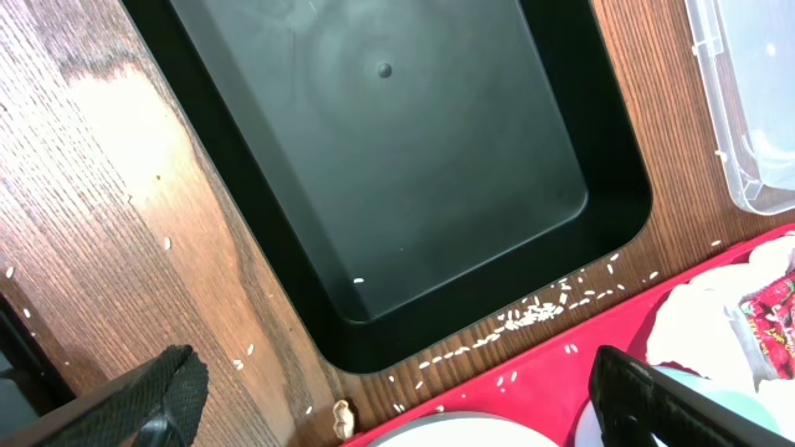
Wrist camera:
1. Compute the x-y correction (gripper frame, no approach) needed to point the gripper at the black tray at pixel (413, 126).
Right: 9 mm, then up: 23 mm
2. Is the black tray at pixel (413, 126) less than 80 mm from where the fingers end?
No
